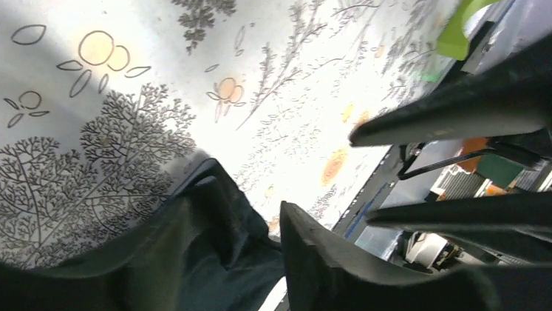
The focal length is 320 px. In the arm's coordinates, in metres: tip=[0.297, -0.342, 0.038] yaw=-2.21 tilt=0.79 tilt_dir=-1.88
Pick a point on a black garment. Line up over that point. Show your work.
Black garment: pixel (174, 284)
Spot straight below the gripper: (213, 192)
Error right in the image ≈ -0.043 m
Error up in the image ≈ -0.003 m
Image right, in the arm's axes = (cos(yaw), sin(yaw)) = (cos(-2.21), sin(-2.21)) = (-0.597, -0.803)
Image up, in the arm's axes = (-sin(yaw), cos(yaw)) = (0.803, -0.597)
Move = error right * image right + error up * image up = -0.043 * (-0.597, -0.803) + (-0.003) * (0.803, -0.597) = (0.023, 0.036) m
Target = tip + move = (0.297, -0.342) + (0.023, 0.036) = (0.320, -0.306) m
Length of the move = sqrt(0.023^2 + 0.036^2) = 0.043 m
Lined up before the move (within 0.02 m)? 0.043 >= 0.02, so no
